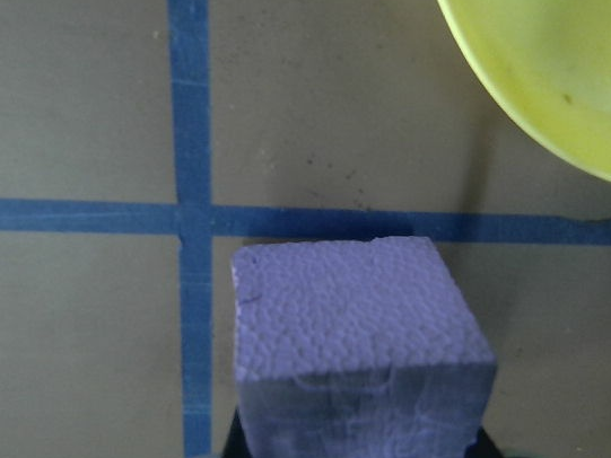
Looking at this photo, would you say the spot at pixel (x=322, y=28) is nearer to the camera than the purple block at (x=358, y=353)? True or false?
false

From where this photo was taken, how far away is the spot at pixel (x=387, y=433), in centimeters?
11.8 cm

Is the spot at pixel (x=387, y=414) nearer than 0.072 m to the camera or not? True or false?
false

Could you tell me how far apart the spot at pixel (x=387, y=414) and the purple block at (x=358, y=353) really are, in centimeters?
1.6 cm

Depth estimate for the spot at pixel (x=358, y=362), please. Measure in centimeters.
11.2 cm

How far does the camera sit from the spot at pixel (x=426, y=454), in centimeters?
12.2 cm

